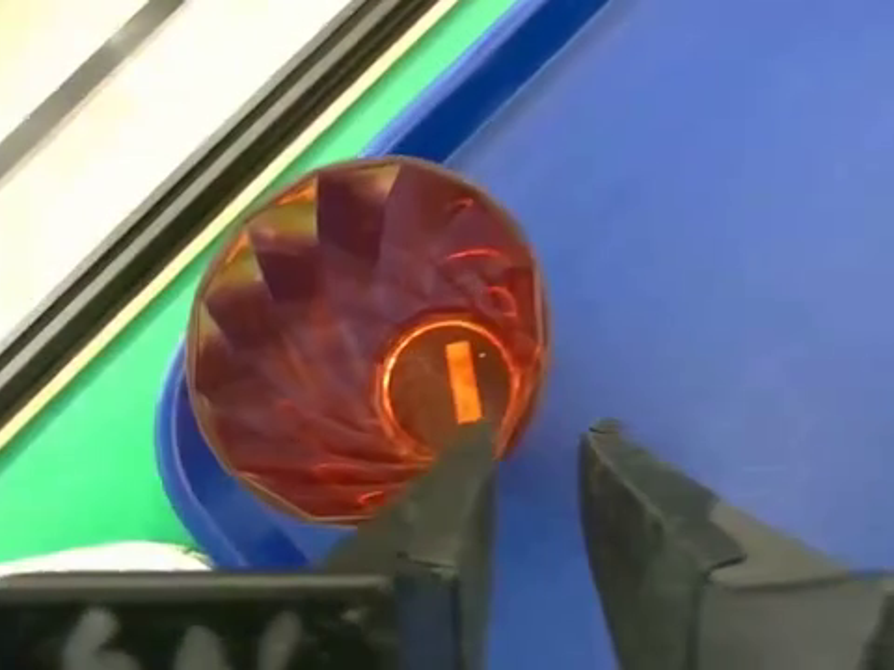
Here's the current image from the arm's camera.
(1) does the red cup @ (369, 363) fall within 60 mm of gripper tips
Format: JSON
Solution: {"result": false}
